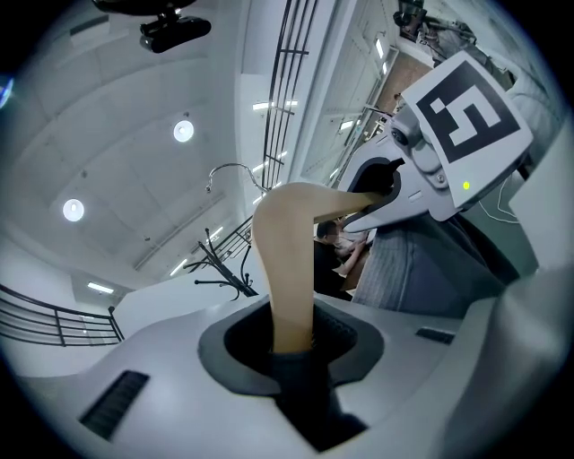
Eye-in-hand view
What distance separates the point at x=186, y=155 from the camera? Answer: 11 feet
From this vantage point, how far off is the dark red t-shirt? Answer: no dark red t-shirt in view
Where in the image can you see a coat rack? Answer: x=222, y=268
